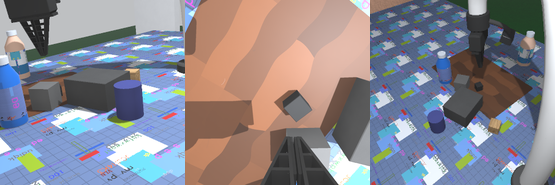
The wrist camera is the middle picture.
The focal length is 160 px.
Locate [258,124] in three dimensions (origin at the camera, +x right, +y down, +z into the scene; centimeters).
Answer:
(-2.7, 4.5, 22.9)

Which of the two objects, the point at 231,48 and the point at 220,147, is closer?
the point at 231,48

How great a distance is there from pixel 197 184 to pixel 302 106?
21.3 cm

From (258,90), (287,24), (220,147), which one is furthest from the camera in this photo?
(220,147)

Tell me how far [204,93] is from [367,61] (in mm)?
218

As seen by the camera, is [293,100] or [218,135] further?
[218,135]

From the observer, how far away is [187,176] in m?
0.251

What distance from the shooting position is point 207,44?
197mm

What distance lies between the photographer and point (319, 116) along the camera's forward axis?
0.748 feet

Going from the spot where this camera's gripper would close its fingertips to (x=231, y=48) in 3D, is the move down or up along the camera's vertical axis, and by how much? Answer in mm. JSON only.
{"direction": "up", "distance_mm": 93}

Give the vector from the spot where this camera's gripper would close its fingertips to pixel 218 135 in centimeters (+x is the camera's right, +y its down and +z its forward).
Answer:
(-9.7, 2.2, 10.7)

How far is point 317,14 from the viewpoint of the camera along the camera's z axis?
0.191 m

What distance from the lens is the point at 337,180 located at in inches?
10.29

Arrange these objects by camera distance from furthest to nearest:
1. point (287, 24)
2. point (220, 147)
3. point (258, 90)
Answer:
point (220, 147)
point (258, 90)
point (287, 24)

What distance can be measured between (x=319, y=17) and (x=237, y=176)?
0.839 ft

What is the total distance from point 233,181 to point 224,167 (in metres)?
0.029

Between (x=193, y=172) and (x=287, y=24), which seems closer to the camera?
(x=287, y=24)

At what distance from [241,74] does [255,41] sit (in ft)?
0.148

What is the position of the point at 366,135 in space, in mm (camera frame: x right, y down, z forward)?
(95, 46, 172)

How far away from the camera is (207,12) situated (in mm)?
187

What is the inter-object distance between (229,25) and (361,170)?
0.946ft

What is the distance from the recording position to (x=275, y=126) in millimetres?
231

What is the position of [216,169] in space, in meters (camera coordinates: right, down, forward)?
(-0.094, 0.119, 0.248)

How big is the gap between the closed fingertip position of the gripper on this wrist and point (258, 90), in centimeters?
10.6

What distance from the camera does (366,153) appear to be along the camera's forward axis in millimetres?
178

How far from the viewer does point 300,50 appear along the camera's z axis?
0.662ft
